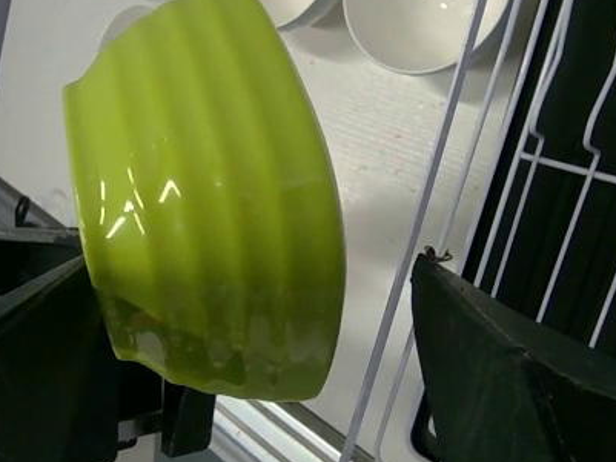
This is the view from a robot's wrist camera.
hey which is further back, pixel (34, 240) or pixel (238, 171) That's pixel (34, 240).
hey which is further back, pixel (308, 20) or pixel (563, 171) That's pixel (308, 20).
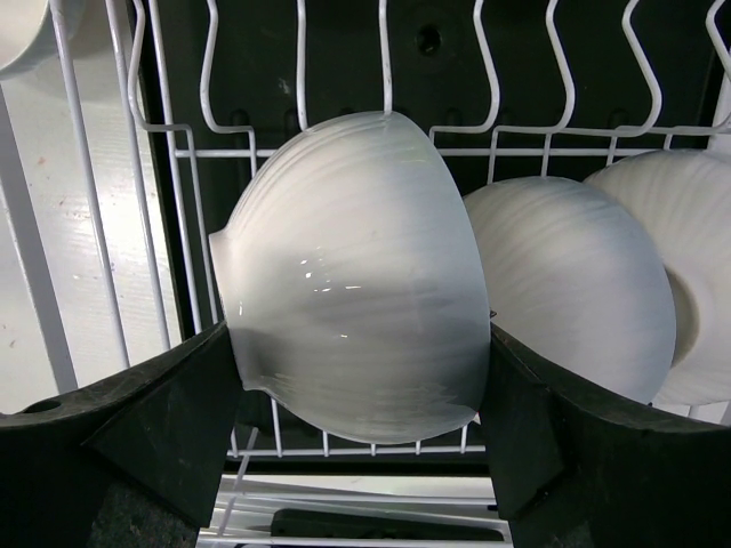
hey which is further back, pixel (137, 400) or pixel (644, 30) That's pixel (644, 30).
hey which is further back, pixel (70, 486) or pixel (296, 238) That's pixel (296, 238).
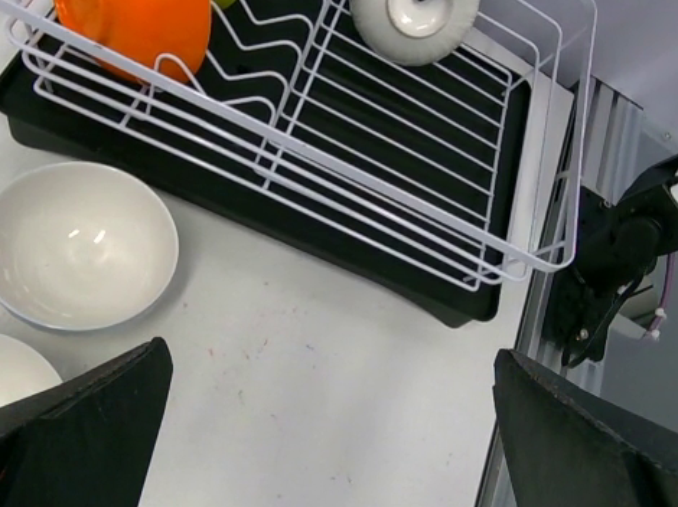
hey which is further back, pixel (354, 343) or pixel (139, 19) That's pixel (354, 343).
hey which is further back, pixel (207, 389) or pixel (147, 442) That's pixel (207, 389).
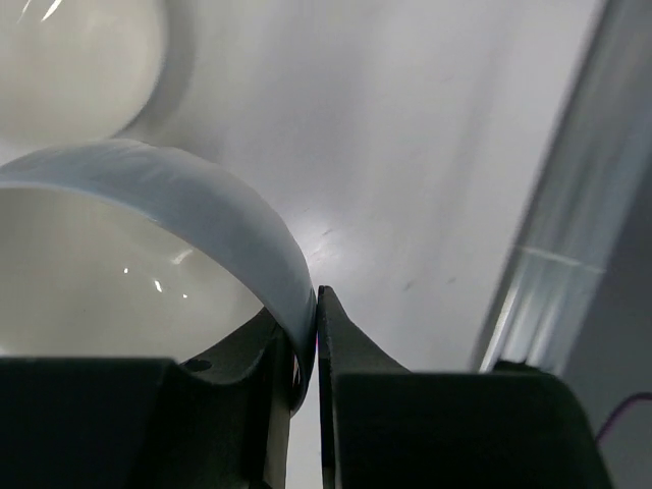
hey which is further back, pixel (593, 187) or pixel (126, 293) That's pixel (593, 187).
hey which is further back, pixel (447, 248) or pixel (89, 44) That's pixel (447, 248).
